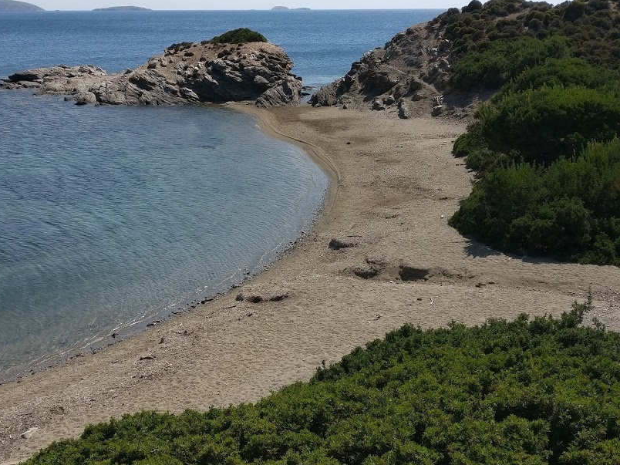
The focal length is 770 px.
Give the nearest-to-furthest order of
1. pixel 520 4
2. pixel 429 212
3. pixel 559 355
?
pixel 559 355
pixel 429 212
pixel 520 4

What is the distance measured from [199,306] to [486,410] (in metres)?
12.3

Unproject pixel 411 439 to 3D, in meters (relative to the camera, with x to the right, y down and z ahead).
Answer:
(1.29, 2.65, 9.78)

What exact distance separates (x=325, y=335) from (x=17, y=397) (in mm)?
6812

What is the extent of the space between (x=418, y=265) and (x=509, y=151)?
10.3 m

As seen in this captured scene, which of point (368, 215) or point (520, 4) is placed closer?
point (368, 215)

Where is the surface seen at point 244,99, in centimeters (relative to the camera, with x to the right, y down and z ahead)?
(-527, -1071, 6199)

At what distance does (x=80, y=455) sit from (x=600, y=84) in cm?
3045

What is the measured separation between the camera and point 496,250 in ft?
75.0

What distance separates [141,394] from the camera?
610 inches

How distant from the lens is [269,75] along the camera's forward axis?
63030mm

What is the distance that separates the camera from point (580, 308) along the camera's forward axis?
1546 centimetres

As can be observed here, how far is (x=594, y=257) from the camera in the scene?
21.4 metres

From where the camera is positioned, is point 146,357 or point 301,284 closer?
point 146,357

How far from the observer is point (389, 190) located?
31920 mm

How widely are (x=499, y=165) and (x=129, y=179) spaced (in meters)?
16.8

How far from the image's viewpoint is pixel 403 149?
3897 centimetres

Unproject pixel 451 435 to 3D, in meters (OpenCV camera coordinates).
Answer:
(1.77, 2.54, 9.62)

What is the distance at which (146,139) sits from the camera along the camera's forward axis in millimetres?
45544

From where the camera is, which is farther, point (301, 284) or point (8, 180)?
point (8, 180)

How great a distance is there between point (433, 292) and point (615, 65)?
31.8 meters

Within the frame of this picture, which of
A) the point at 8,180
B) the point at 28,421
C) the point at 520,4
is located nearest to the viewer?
the point at 28,421

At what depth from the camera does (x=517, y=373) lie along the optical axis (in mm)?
11510
